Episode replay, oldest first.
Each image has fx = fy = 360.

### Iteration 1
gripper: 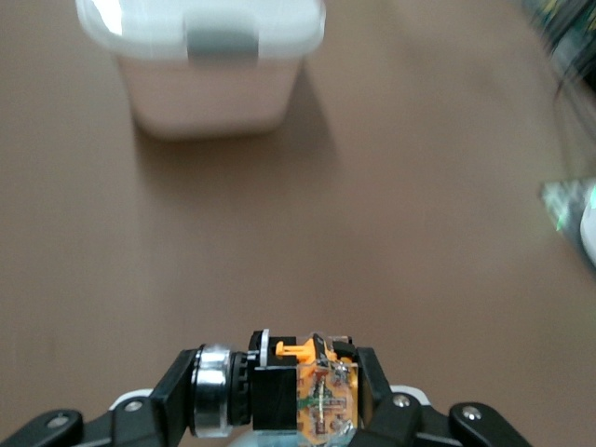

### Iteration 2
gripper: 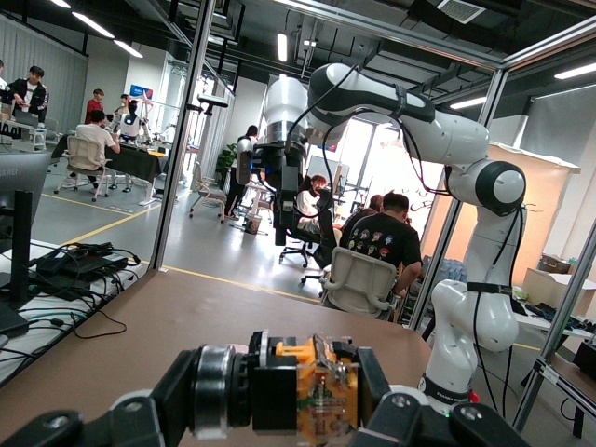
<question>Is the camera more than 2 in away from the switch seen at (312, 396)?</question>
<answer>yes</answer>
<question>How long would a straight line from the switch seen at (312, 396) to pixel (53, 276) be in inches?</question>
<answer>approx. 51.8 in</answer>
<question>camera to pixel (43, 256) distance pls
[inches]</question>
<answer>approx. 46.9 in</answer>
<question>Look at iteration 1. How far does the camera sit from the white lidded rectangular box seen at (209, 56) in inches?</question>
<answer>approx. 12.9 in</answer>
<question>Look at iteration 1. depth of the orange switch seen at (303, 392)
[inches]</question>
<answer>approx. 5.3 in</answer>
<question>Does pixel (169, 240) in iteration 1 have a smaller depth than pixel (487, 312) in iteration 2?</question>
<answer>yes</answer>
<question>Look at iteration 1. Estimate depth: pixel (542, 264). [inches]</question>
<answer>approx. 18.4 in</answer>
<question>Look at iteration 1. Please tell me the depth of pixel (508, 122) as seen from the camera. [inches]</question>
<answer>approx. 23.6 in</answer>
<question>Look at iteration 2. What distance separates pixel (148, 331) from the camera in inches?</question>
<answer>approx. 41.9 in</answer>
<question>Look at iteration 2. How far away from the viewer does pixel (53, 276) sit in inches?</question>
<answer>approx. 45.9 in</answer>
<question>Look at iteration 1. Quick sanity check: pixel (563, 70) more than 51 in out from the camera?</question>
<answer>no</answer>
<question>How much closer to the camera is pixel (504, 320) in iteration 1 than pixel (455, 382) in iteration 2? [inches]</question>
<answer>18.4 in</answer>
